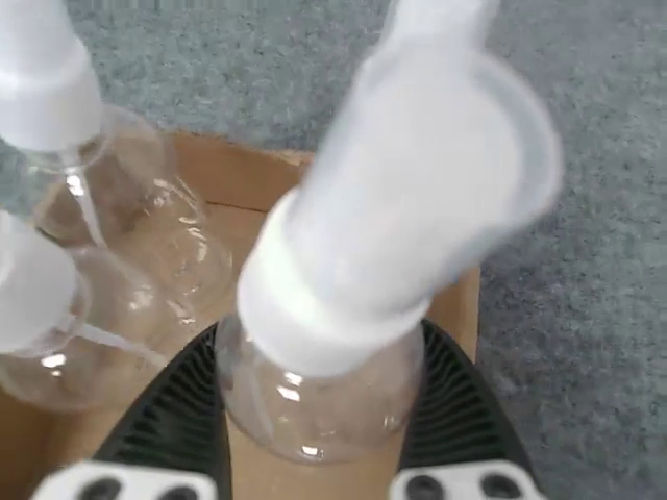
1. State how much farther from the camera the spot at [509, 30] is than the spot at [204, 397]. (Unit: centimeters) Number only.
17.0
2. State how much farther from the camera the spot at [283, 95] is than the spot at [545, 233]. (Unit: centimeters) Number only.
4.0
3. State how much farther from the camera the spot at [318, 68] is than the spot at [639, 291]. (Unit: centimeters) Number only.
5.8
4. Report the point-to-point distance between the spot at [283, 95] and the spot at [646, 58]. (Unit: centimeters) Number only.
19.8
